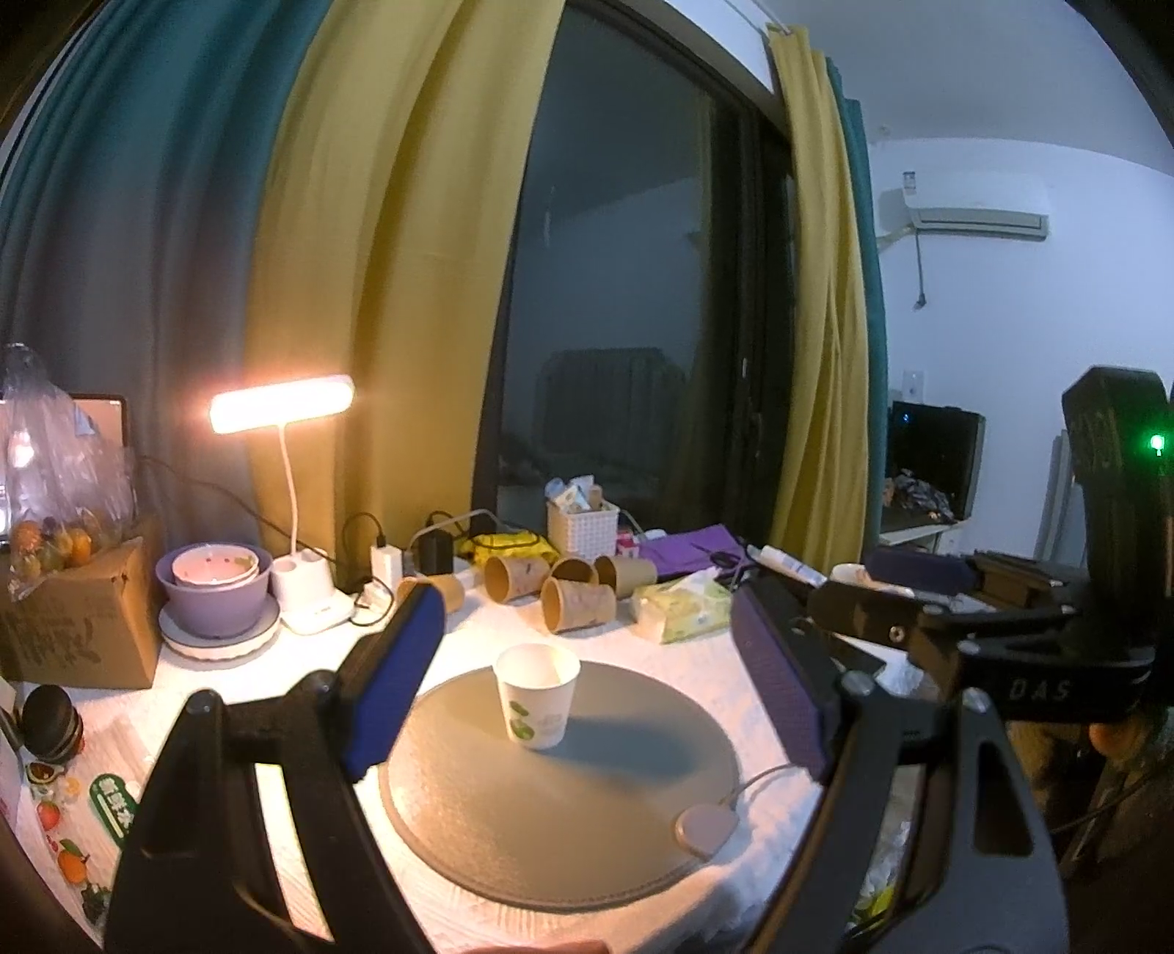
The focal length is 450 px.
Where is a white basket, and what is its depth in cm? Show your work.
Location: (585, 534)
Endpoints: (547, 531), (617, 531)
Size in the image = 617 - 547 = 70 px
Real size ≈ 11.8 cm
Depth = focal length · real size / size in the image = 450 · 11.8 / 70 = 75.9 cm
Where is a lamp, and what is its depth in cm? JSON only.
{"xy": [312, 604], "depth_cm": 50.3}
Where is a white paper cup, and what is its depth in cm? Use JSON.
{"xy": [536, 674], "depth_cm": 37.6}
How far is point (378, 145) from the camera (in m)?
0.428
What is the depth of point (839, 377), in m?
1.137
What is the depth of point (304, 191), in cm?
38.1
